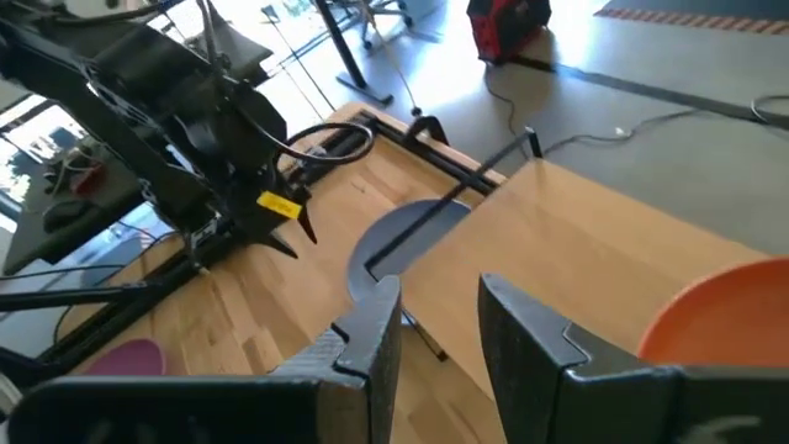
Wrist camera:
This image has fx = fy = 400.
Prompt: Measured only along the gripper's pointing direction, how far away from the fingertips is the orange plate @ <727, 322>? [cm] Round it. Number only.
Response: 8

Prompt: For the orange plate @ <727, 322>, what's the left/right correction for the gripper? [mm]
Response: right by 159

